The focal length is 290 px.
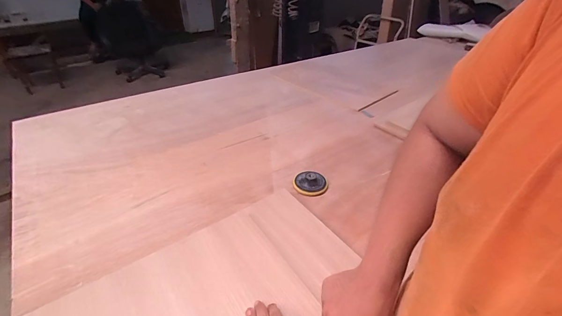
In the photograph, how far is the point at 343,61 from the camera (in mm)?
1762

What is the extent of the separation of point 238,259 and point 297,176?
320 millimetres

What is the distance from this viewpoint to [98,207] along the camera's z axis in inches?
29.07

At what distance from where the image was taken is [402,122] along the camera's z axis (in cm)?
107.0

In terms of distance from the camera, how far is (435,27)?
7.518 ft

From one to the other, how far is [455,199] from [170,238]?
59.8 centimetres

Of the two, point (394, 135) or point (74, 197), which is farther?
point (394, 135)

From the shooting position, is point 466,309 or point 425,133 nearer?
point 466,309

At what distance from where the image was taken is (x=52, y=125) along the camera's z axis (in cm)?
106.7

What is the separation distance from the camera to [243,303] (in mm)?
501

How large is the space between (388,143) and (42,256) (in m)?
0.995

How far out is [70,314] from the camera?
0.480 meters

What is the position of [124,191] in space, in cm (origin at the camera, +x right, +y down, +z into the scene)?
(-42.7, 9.3, 78.3)

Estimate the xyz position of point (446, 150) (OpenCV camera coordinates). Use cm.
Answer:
(21.7, -1.0, 37.7)

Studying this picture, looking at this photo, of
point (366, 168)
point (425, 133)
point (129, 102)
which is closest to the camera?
point (425, 133)

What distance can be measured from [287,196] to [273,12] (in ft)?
7.593

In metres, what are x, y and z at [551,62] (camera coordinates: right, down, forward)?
(0.184, -0.065, 0.195)

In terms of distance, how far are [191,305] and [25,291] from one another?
0.346m

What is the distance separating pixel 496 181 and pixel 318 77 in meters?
1.407

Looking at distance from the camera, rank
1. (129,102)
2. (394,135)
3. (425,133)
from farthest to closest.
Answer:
(129,102) > (394,135) > (425,133)

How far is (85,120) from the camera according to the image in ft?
3.575

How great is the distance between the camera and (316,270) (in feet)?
1.843

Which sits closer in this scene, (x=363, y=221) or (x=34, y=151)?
(x=363, y=221)
